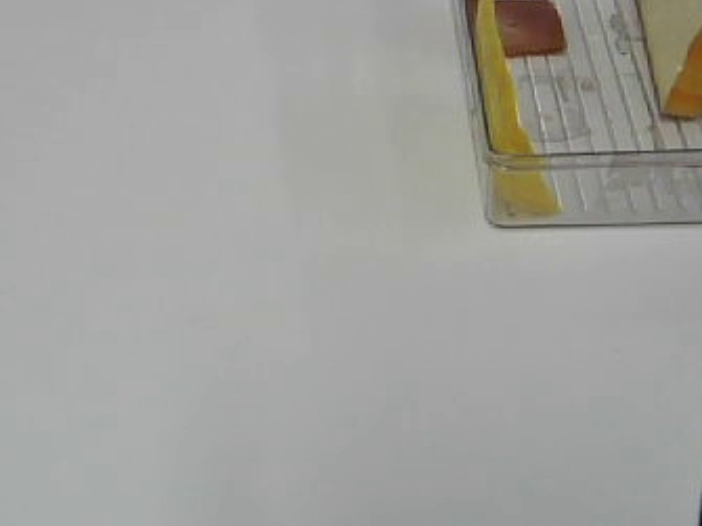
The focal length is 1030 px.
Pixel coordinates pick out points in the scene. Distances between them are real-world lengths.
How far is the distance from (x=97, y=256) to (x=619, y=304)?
0.743 ft

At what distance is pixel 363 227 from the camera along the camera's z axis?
1.543 ft

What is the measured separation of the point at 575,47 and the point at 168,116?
216mm

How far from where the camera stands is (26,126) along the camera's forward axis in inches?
20.01

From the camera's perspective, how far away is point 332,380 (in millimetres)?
416

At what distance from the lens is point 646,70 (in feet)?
1.776

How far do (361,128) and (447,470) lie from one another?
0.624 ft

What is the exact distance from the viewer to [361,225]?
47.1cm

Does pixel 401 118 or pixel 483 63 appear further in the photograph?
pixel 401 118

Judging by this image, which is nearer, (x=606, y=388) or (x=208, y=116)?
(x=606, y=388)

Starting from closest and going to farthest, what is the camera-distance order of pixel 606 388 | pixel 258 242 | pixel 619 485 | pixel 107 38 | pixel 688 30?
pixel 619 485 → pixel 606 388 → pixel 258 242 → pixel 688 30 → pixel 107 38

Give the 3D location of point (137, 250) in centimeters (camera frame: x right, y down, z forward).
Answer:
(-9.6, -0.6, 45.8)

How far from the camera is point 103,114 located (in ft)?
1.692

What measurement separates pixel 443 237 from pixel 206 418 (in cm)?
13.8

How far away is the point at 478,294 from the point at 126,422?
15.7cm

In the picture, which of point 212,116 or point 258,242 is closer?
point 258,242

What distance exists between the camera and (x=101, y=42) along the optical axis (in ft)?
1.806

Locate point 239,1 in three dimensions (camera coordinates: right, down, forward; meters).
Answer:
(-0.062, -0.147, 0.576)

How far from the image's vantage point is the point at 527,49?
54.6 cm

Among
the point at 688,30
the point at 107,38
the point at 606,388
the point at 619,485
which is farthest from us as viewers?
the point at 107,38

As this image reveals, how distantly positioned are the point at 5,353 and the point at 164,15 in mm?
231

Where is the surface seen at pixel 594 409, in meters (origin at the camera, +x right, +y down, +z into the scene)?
(0.094, 0.057, 0.411)

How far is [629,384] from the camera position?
0.418 m
